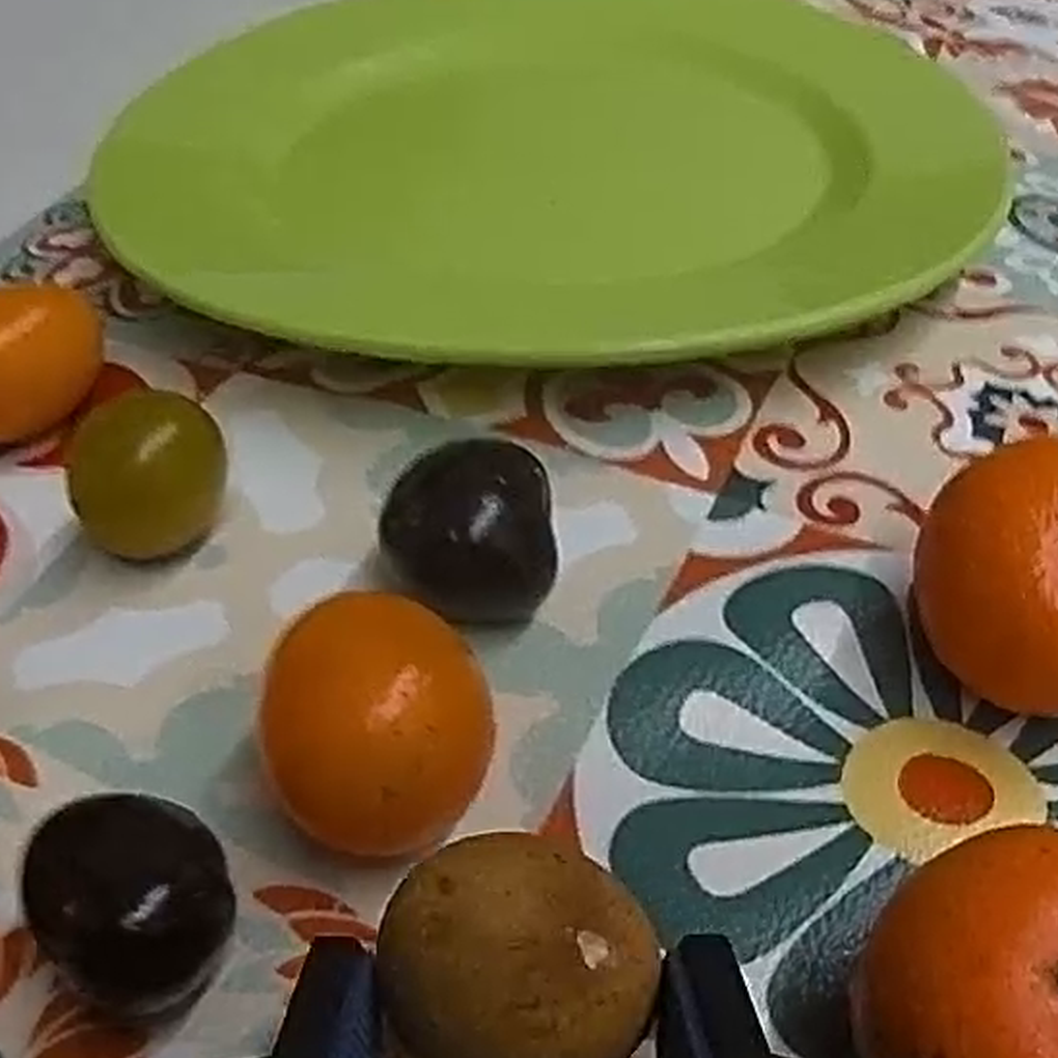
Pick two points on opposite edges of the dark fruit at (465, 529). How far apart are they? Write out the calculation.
Physical size ~ 2.5 cm
Edges: (379, 529), (553, 529)
Size in the image = 553 - 379 = 174 px
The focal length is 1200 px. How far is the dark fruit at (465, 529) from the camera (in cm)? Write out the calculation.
Depth = focal length * physical size / size in the image = 1200 * 2.5 / 174 = 17.2 cm
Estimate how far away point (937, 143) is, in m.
0.25
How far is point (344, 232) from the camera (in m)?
0.25
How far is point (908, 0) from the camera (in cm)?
37.6
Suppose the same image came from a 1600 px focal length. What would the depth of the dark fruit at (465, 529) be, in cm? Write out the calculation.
Depth = focal length * physical size / size in the image = 1600 * 2.5 / 174 = 23.0 cm
